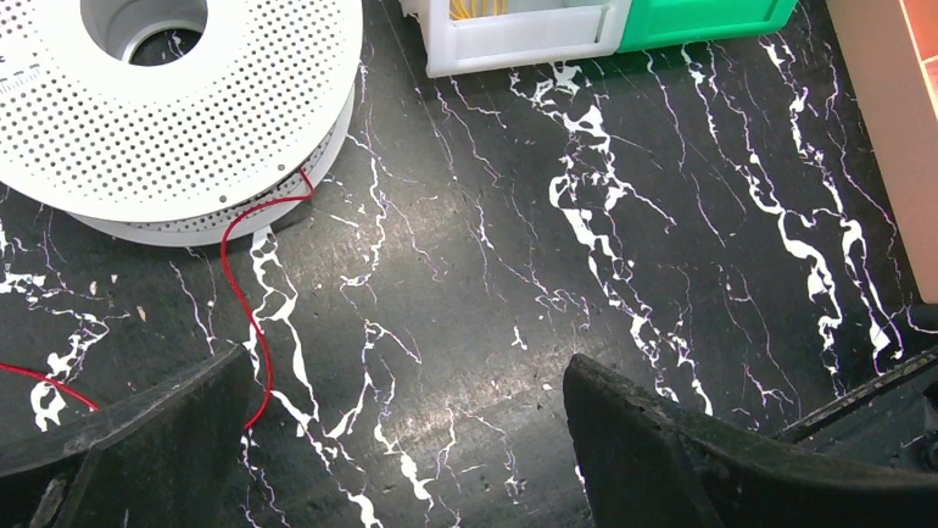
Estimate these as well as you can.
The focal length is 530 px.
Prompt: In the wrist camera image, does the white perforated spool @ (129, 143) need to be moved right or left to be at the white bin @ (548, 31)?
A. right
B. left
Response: A

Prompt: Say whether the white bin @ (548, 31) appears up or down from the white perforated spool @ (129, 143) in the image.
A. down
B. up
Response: B

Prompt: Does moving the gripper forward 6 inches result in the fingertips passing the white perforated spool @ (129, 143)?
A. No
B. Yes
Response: B

